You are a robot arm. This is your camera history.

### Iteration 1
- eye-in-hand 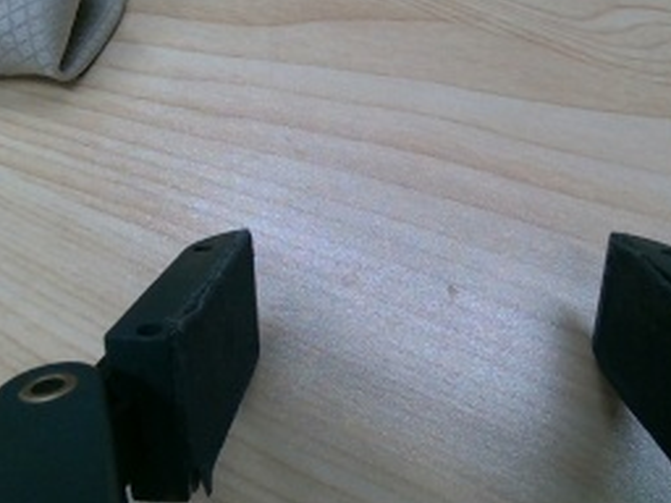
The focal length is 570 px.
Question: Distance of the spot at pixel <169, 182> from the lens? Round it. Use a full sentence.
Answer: From the lens, the spot at pixel <169, 182> is about 13 cm away.

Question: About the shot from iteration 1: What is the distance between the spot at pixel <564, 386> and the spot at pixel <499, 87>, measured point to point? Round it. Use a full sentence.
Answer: From the spot at pixel <564, 386> to the spot at pixel <499, 87> it is 7 cm.


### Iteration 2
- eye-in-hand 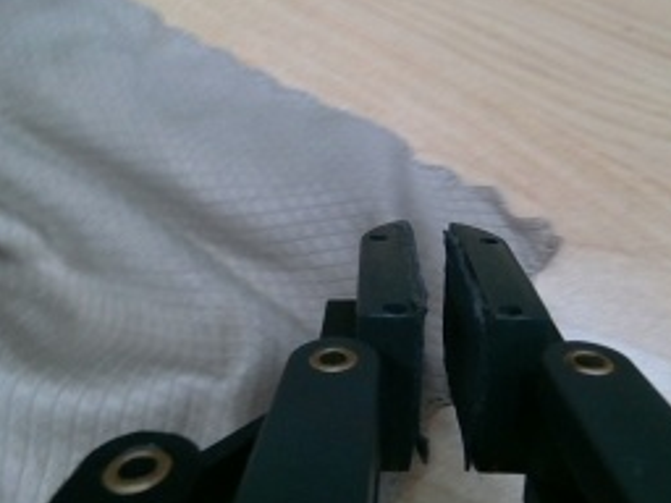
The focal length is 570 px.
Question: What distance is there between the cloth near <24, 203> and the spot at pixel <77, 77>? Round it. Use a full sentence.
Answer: Between the cloth near <24, 203> and the spot at pixel <77, 77>, the distance is 4 cm.

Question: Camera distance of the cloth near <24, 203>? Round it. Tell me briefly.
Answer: The depth of the cloth near <24, 203> is 13 cm.

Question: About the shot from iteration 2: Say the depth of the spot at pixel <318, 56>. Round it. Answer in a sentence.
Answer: The distance between the camera and the spot at pixel <318, 56> comes out to 16 cm.

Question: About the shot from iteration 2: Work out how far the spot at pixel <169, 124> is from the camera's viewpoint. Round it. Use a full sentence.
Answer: In camera coordinates, the spot at pixel <169, 124> has a depth of 14 cm.


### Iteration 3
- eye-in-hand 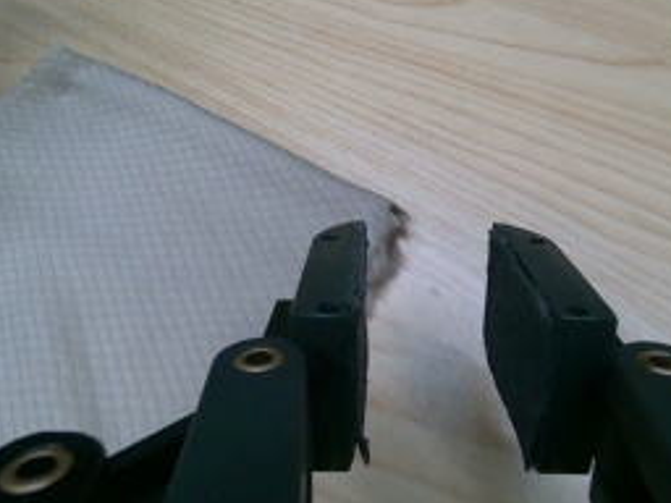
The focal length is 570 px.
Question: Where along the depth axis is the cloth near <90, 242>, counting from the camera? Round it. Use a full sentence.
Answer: The camera is separated from the cloth near <90, 242> by 16 cm.

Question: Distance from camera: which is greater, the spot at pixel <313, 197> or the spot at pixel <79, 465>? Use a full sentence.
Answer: Looking at the spot at pixel <313, 197> and the spot at pixel <79, 465>, the one further back is the spot at pixel <313, 197>.

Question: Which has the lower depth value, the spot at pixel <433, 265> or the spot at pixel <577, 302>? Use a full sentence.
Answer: Checking the spot at pixel <433, 265> against the spot at pixel <577, 302>, the one with less depth is the spot at pixel <577, 302>.

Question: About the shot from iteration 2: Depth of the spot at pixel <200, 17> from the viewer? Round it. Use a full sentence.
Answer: Along the camera's viewing axis, the spot at pixel <200, 17> is 16 cm out.

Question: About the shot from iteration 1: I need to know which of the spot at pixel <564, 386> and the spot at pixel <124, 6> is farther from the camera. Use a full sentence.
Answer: Of the pair the spot at pixel <564, 386> and the spot at pixel <124, 6>, the one farther out is the spot at pixel <124, 6>.

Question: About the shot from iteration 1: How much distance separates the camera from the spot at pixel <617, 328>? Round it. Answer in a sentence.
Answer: The distance between the camera and the spot at pixel <617, 328> comes out to 8 cm.

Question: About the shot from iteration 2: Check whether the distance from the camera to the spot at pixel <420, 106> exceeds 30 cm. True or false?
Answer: false

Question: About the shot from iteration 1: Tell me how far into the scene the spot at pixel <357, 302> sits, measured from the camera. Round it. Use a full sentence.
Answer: The distance from the camera to the spot at pixel <357, 302> is 11 cm.

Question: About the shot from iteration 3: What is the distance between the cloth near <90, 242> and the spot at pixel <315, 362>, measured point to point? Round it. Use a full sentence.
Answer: The spot at pixel <315, 362> lies at a distance from the cloth near <90, 242> of about 10 cm.

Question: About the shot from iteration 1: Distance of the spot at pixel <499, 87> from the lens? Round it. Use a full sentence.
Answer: From the lens, the spot at pixel <499, 87> is about 13 cm away.

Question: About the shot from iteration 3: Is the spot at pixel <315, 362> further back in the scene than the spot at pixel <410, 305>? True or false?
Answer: false

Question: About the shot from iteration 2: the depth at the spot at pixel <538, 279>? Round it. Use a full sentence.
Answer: The image puts the spot at pixel <538, 279> at a depth of 13 cm.

